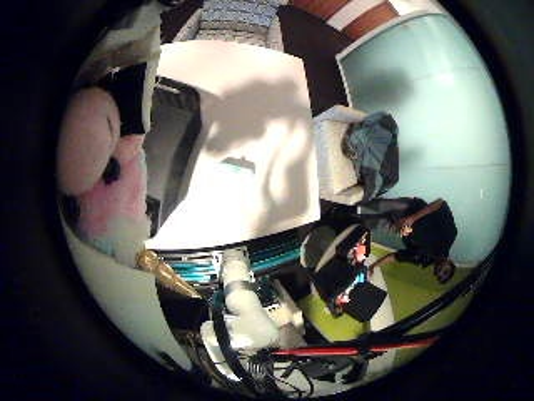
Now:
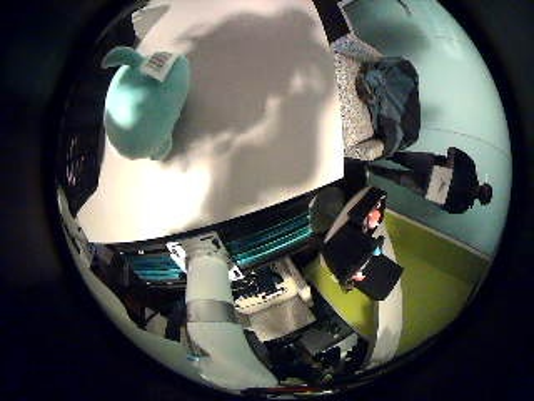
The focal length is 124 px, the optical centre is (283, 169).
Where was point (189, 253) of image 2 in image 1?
[225, 259]
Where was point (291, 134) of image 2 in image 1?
[290, 197]
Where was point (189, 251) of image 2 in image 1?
[225, 258]
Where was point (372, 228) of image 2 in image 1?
[360, 261]
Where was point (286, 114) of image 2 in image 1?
[288, 188]
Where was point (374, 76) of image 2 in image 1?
[356, 135]
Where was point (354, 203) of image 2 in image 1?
[342, 238]
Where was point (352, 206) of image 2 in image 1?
[340, 241]
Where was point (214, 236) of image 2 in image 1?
[244, 248]
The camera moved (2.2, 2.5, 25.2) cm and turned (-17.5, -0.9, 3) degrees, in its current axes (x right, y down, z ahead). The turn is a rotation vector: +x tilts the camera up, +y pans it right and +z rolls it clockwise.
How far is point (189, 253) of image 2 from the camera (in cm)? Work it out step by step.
Match in image 1: (225, 259)
Lens distortion: too large to triangulate
Depth ≈ 20.1 cm
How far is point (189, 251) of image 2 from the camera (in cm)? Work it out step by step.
Match in image 1: (225, 258)
Lens distortion: too large to triangulate
Depth ≈ 20.1 cm
